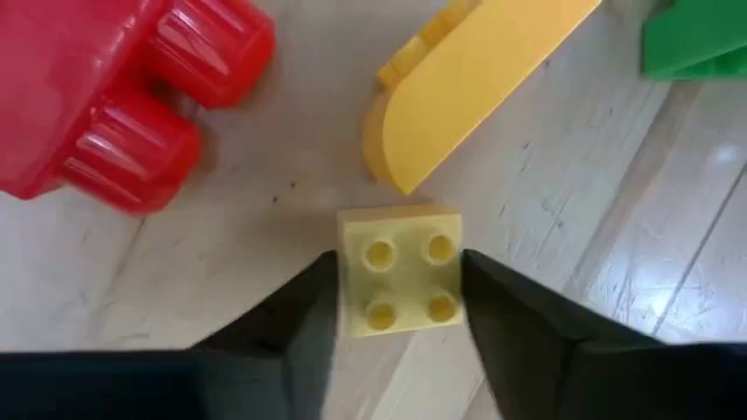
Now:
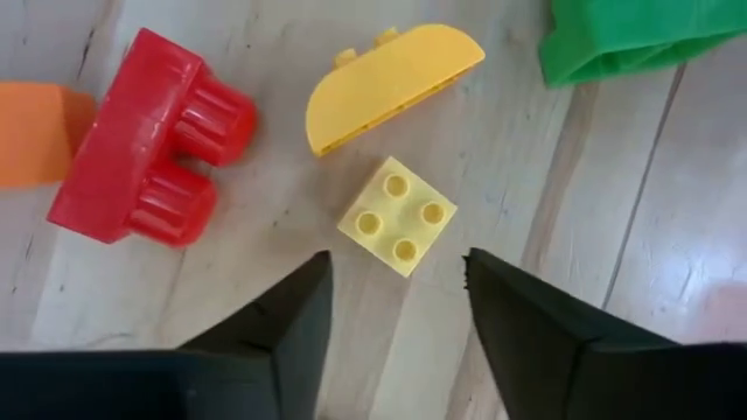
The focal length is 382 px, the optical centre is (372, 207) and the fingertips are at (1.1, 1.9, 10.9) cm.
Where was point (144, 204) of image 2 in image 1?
[87, 146]
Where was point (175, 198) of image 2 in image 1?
[138, 144]
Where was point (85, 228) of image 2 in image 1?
out of view
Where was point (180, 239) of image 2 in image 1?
[139, 203]
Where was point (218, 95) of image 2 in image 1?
[224, 2]
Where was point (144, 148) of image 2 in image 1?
[97, 59]
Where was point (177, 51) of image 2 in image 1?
out of view
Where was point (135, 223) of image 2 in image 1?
[72, 172]
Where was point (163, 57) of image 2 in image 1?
out of view
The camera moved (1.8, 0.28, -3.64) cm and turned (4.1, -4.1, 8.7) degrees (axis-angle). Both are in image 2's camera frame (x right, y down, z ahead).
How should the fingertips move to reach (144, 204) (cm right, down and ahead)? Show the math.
In image 1: (87, 146)
Lens distortion: small
Without the rotation = (87, 146) rotated by (-4.1, 4.1, -8.7) degrees = (125, 215)
Parallax in x = 125 − 144 = -19 px
Pixels from centre = 125 − 372 = -247 px
Depth = (focal length × move right − pixels from centre × move ahead) ÷ parallax = (382 × 1.8 − (-247) × (-3.64)) ÷ (-19) = (687.6 − 899.08) ÷ (-19) = -211.48 ÷ (-19) = 11.1 cm
Right of the camera = (x − centre x) × depth ÷ focal length = (144 − 372) × 11.1 ÷ 382 = -6.6 cm
Down from the camera = (y − centre y) × depth ÷ focal length = (204 − 207) × 11.1 ÷ 382 = -0.1 cm
Offset = (right, down, depth) − fingertips = (-6.6, -0.1, 11.1) − (1.1, 1.9, 10.9) = (-7.7, -2.0, 0.2) cm
If I closed now, would that point be between the fingertips? no
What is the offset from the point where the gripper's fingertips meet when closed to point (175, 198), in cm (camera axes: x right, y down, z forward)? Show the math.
In image 1: (138, 144)
Lens distortion: small
Without the rotation = (138, 144) rotated by (-4.1, 4.1, -8.7) degrees = (171, 206)
Parallax in y = 206 − 198 = 8 px, too small to triangulate
Depth by eye ≈ 12.0 cm
Right of the camera = (x − centre x) × depth ÷ focal length = (175 − 372) × 12.0 ÷ 382 = -6.2 cm
Down from the camera = (y − centre y) × depth ÷ focal length = (198 − 207) × 12.0 ÷ 382 = -0.3 cm
Offset = (right, down, depth) − fingertips = (-6.2, -0.3, 12.0) − (1.1, 1.9, 10.9) = (-7.3, -2.2, 1.1) cm
If I closed now, would that point be between the fingertips? no
